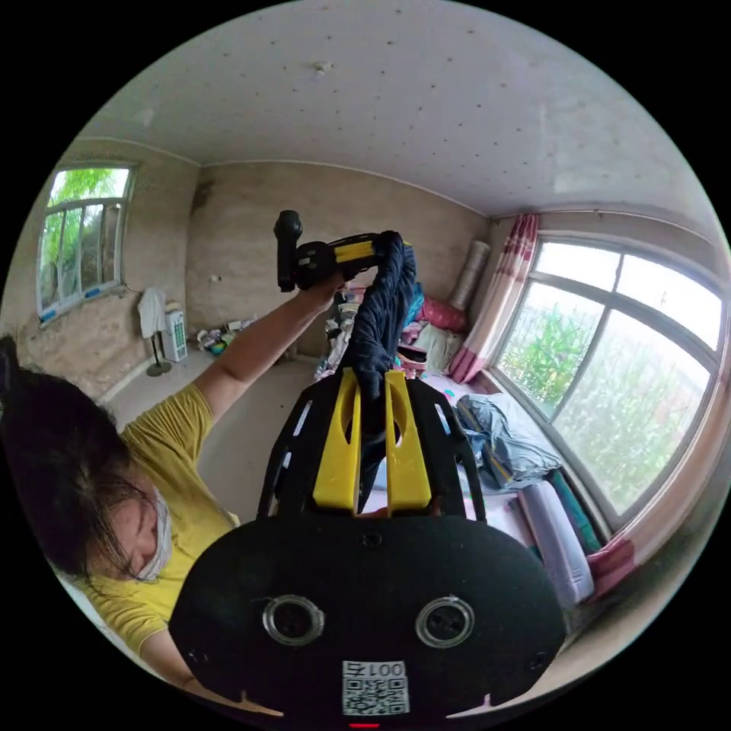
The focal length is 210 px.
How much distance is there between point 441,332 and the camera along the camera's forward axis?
2.78 metres

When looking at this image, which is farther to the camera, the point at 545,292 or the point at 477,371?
the point at 477,371

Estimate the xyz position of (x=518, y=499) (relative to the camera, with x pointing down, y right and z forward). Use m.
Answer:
(0.954, 1.121, 1.177)

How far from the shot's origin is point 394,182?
7.221ft

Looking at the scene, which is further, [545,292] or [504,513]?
[545,292]

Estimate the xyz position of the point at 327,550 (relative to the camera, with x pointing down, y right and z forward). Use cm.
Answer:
(4.4, -1.0, 4.1)

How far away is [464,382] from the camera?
261.0cm

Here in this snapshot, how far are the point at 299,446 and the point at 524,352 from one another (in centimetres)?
283.7

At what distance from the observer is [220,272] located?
269.5 cm

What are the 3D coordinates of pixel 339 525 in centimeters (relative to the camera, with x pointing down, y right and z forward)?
(4.0, -0.7, 4.7)

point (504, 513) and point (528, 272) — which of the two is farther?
point (528, 272)

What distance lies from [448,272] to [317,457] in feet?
11.14

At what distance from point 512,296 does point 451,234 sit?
4.207 feet

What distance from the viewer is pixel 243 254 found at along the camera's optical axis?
8.535 feet

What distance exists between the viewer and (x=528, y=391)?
6.579 ft

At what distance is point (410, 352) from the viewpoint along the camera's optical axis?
7.030 ft

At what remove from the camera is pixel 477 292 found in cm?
278.2

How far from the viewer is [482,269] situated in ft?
8.71

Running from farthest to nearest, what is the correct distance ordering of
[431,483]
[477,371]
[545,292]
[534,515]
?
1. [477,371]
2. [545,292]
3. [534,515]
4. [431,483]

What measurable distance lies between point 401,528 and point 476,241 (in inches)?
137.43

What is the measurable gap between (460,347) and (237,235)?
11.819 feet

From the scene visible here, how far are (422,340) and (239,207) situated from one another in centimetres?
325.3

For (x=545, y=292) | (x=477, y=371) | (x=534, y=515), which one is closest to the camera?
(x=534, y=515)
